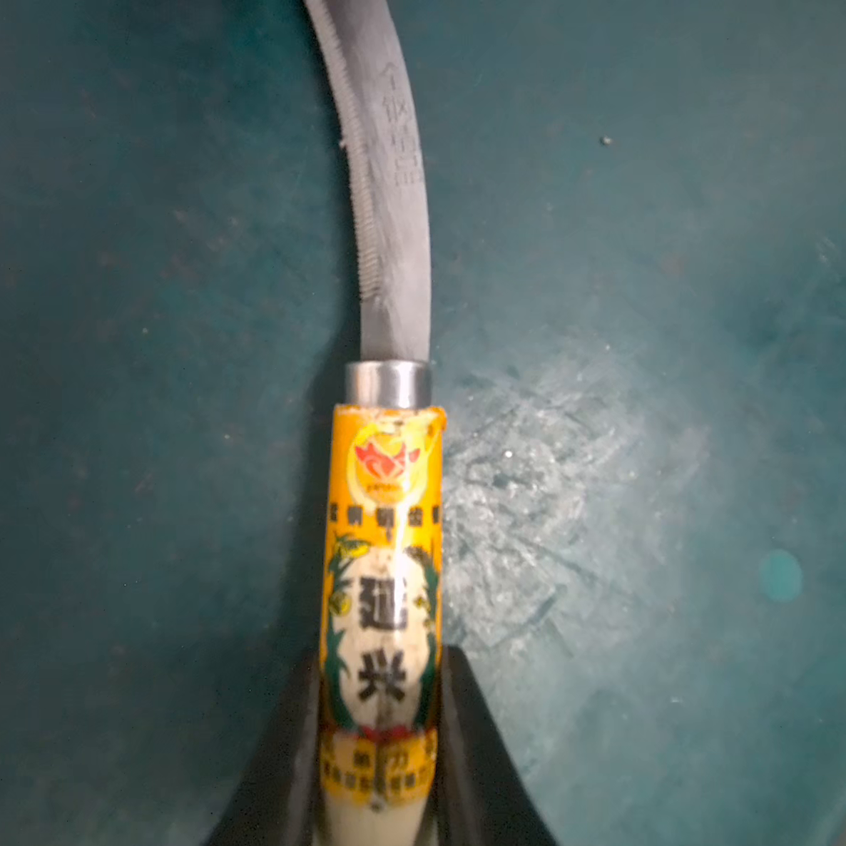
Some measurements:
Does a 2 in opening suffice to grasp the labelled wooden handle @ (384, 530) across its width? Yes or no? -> Yes
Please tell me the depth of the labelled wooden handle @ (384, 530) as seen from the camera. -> Depth: 73 mm.
